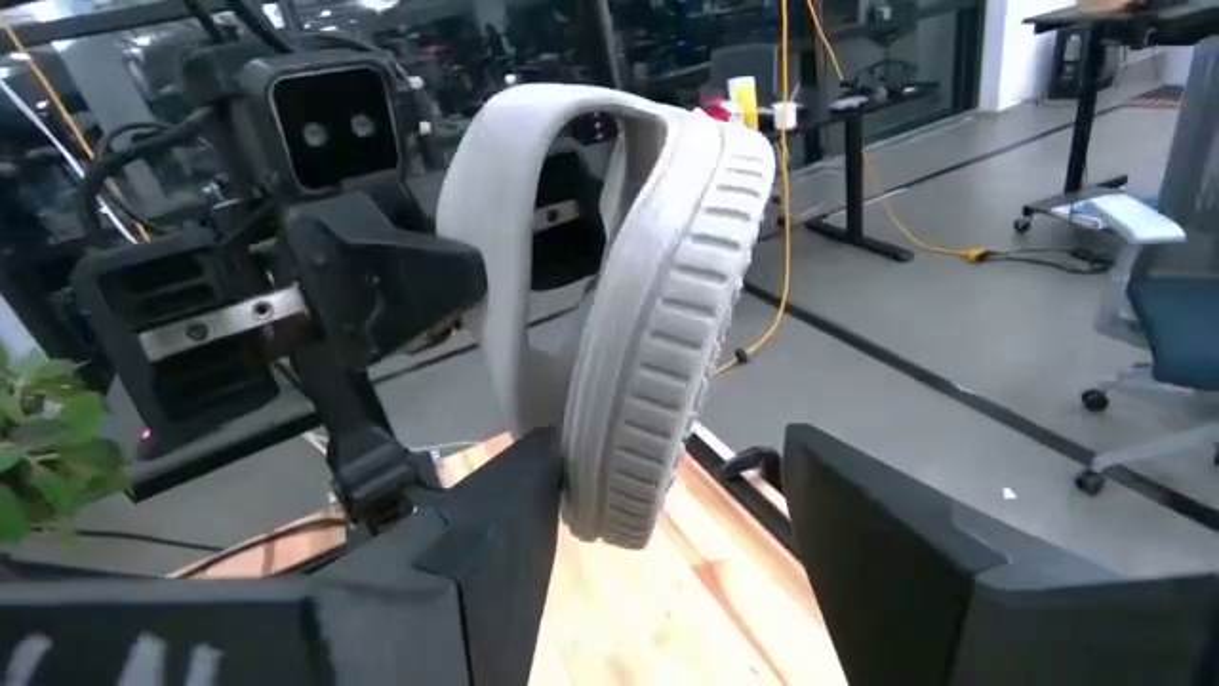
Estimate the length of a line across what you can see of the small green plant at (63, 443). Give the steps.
True size ≈ 12.1 cm
Edges: (63, 361), (63, 528)
Size in pixels = 528 − 361 = 167 px
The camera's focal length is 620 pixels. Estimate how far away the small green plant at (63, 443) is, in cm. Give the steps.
Depth = focal length × true size / size in pixels = 620 × 12.1 / 167 = 44.9 cm
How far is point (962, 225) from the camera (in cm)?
352.6
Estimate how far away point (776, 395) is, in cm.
246.5
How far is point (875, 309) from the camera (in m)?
2.912
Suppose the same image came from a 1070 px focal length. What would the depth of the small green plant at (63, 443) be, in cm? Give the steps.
Depth = focal length × true size / size in pixels = 1070 × 12.1 / 167 = 77.5 cm
